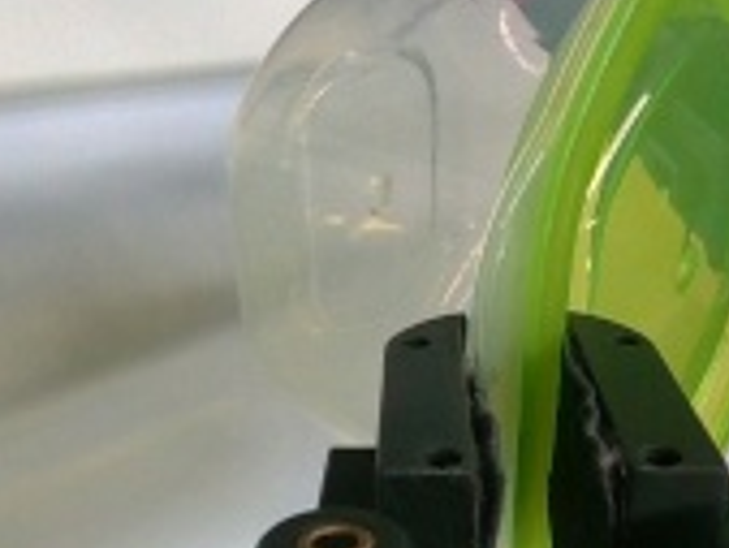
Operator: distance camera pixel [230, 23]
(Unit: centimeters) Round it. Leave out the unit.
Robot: 33
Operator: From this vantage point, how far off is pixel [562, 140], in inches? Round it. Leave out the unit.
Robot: 4
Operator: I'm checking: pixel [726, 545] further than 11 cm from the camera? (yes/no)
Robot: No
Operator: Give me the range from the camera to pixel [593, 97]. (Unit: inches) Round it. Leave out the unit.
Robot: 4
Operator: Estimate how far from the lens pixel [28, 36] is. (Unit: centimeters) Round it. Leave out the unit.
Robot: 27
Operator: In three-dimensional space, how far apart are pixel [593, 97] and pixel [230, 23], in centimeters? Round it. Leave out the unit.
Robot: 25
